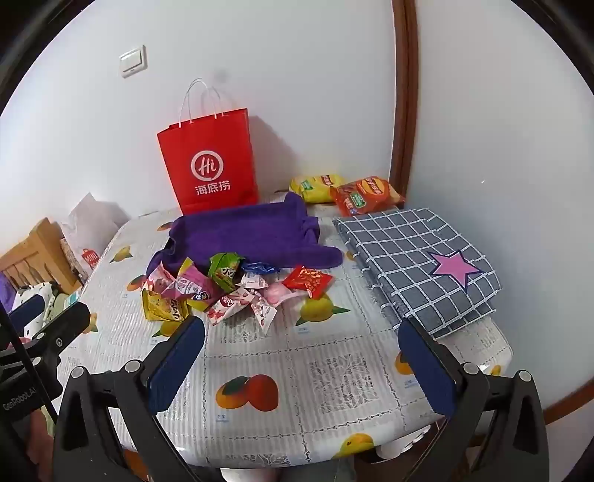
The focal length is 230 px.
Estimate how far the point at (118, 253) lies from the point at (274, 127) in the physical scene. 580 millimeters
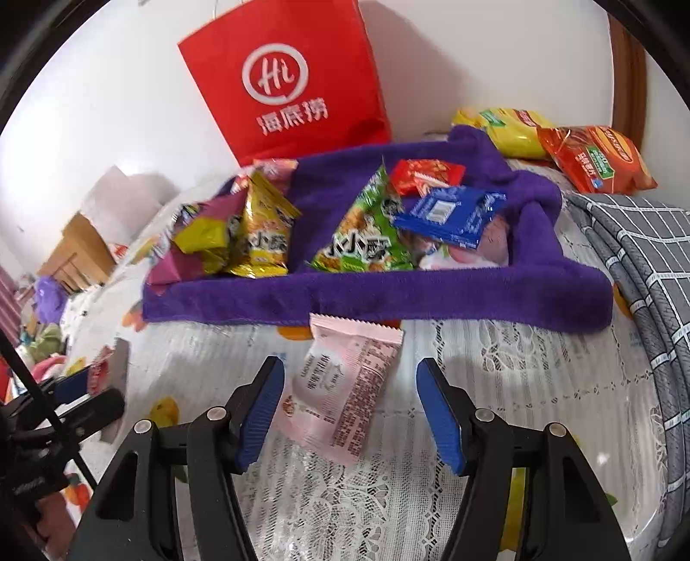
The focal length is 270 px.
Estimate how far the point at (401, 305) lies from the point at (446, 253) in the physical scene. 43 millimeters
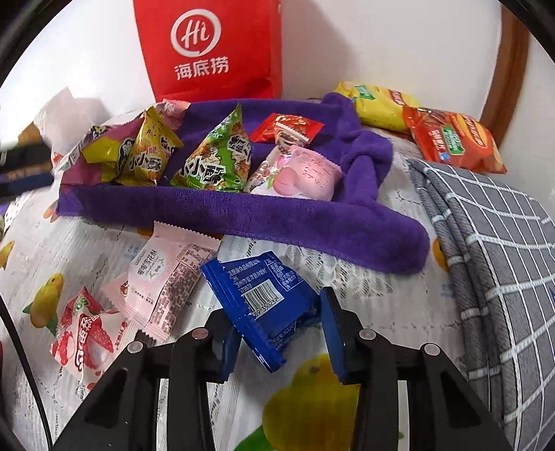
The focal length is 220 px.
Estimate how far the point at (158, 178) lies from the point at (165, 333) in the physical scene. 150 millimeters
